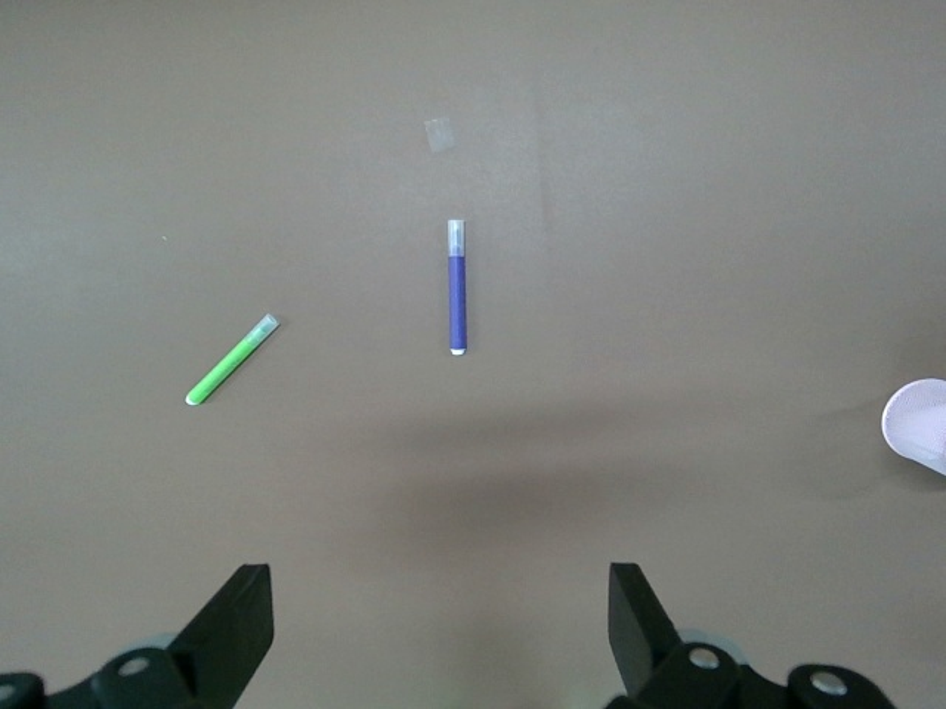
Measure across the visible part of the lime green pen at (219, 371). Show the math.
Actual size ≈ 13.2 cm
Edges: (188, 403), (274, 318)
Size in the image = √((274 − 188)² + (403 − 318)²) = 121 px
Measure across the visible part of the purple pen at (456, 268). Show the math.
Actual size ≈ 13.2 cm
Edges: (456, 220), (458, 355)
Size in the image = √((458 − 456)² + (355 − 220)²) = 135 px
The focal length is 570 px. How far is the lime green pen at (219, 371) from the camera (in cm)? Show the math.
Distance = focal length × actual size ÷ size in the image = 570 × 13.2 ÷ 121 = 62.2 cm
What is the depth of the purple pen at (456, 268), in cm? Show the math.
Distance = focal length × actual size ÷ size in the image = 570 × 13.2 ÷ 135 = 55.7 cm
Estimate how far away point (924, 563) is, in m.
0.57
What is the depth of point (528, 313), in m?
0.57
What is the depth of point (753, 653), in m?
0.60
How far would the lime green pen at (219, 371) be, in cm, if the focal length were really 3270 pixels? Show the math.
Distance = focal length × actual size ÷ size in the image = 3270 × 13.2 ÷ 121 = 356.7 cm
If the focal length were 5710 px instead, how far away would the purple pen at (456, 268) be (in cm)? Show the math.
Distance = focal length × actual size ÷ size in the image = 5710 × 13.2 ÷ 135 = 558.3 cm
